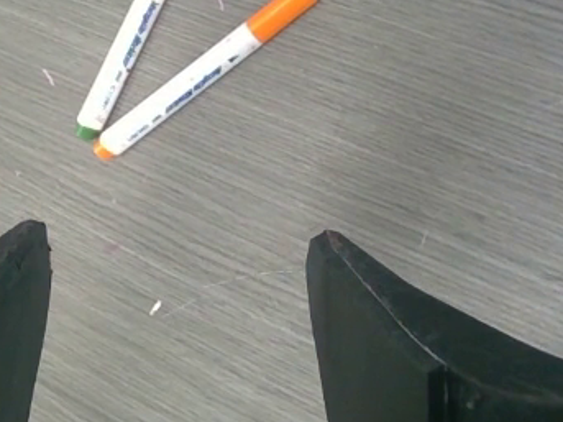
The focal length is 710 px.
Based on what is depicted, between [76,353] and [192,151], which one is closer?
[192,151]

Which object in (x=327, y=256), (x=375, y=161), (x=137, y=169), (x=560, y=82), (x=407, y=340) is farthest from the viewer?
(x=137, y=169)

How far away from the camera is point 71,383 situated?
0.350 metres

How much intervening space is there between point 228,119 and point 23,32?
0.386ft

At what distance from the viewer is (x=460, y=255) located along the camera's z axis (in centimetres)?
29.9

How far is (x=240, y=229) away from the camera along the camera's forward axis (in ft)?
1.053

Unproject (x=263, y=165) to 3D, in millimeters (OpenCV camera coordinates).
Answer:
(-9, -21, 315)

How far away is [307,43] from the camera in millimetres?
305

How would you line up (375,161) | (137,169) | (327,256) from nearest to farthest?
(327,256)
(375,161)
(137,169)

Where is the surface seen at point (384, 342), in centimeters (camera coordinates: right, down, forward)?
(1.3, 1.7, 9.5)

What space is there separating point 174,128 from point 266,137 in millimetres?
44

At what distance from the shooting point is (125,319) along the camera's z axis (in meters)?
0.340

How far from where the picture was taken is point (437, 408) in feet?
0.252

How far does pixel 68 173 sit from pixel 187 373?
4.41 inches

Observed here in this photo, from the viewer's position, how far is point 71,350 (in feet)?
1.143

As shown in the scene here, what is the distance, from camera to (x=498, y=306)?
0.298m

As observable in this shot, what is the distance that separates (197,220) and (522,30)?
0.157 meters

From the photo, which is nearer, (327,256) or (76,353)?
(327,256)

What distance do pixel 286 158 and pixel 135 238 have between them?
83mm

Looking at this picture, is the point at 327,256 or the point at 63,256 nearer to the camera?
the point at 327,256

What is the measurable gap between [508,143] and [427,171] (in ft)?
0.106

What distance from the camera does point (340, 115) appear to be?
30.5 cm

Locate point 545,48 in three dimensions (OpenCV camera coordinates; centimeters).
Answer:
(10.1, -6.3, 28.3)
